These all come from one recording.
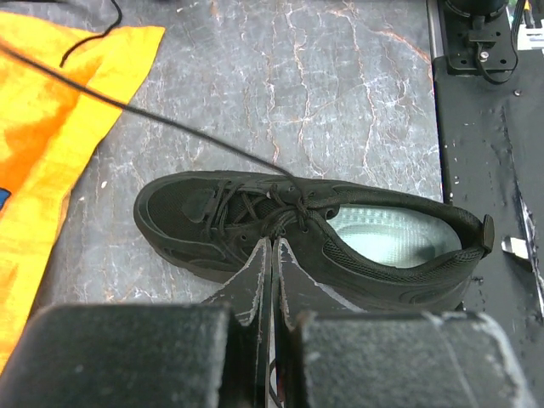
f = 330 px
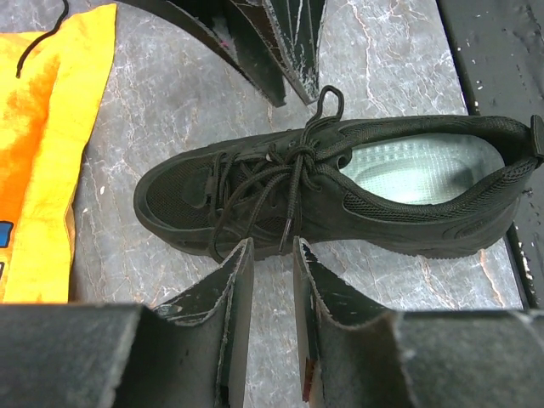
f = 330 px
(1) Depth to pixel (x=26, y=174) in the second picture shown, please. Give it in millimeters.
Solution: 321
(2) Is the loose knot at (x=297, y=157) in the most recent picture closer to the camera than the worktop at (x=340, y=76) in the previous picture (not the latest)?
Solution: Yes.
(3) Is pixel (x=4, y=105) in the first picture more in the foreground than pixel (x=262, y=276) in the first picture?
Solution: No.
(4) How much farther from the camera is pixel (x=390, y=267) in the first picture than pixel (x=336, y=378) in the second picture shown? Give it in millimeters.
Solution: 147
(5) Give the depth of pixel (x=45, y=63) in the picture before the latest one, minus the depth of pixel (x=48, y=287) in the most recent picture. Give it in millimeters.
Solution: 64
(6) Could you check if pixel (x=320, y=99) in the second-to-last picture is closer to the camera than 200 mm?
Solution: No.
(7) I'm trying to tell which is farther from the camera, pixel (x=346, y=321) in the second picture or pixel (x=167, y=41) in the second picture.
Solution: pixel (x=167, y=41) in the second picture
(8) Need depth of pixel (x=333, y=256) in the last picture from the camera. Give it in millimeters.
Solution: 274
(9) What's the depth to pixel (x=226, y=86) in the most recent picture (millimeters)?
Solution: 333
